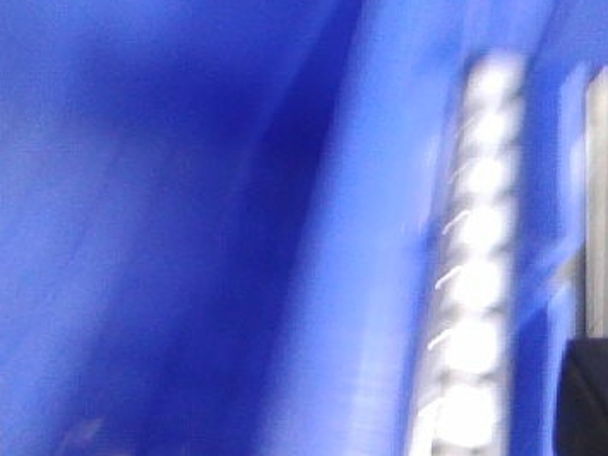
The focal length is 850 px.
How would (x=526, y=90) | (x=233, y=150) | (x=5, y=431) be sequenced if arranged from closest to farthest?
(x=5, y=431), (x=233, y=150), (x=526, y=90)

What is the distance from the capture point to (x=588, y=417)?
0.356ft

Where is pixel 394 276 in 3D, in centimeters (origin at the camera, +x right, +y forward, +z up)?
(2.1, 20.3, -1.2)

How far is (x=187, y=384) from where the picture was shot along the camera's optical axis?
346 mm

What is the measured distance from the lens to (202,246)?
0.39 m

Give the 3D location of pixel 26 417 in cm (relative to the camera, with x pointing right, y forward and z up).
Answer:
(-11.0, 33.2, -7.5)

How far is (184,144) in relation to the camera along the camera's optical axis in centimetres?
41.4

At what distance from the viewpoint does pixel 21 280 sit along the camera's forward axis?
369 mm

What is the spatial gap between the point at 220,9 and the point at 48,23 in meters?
0.09

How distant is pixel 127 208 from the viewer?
0.39 m

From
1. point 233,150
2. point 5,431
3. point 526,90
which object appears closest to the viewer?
point 5,431

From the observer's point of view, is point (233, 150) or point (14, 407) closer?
point (14, 407)

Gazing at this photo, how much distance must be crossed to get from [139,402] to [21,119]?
6.62 inches

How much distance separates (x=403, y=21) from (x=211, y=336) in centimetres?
16.2

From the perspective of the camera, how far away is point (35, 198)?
395mm

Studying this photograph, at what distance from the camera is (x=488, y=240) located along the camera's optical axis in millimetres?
451

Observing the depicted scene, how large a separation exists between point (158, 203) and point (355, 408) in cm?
23.9

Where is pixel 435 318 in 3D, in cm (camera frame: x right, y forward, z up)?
(6.3, 41.5, -4.3)

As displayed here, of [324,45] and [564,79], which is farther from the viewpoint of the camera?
[564,79]

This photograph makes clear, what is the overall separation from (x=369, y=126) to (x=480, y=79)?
0.30 metres

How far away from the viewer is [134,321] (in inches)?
14.18

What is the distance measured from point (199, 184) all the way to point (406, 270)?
8.36 inches
